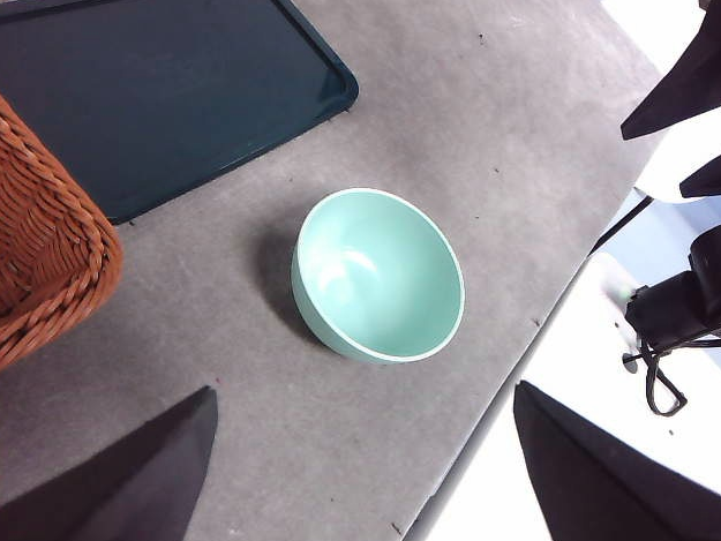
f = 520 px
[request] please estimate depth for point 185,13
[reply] 0.414 metres
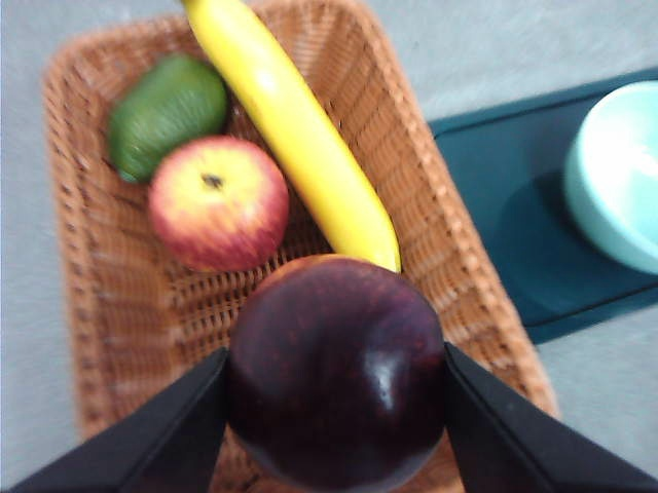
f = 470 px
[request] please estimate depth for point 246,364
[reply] 0.107 metres
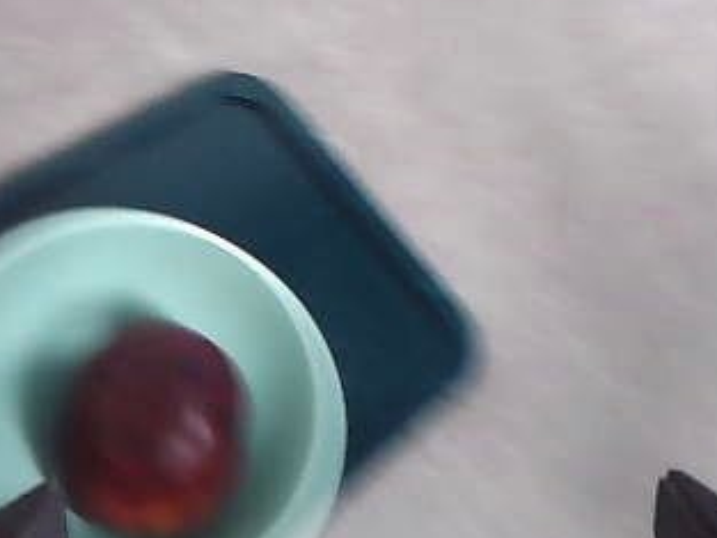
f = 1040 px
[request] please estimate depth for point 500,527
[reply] 0.397 metres
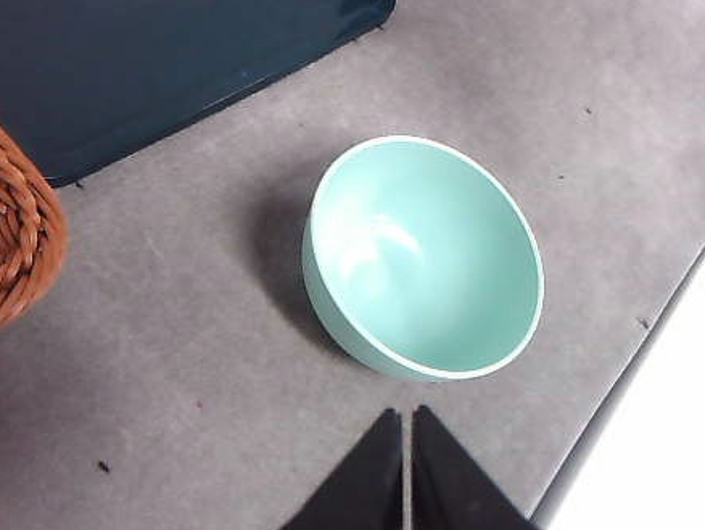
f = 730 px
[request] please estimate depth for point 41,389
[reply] 0.293 metres
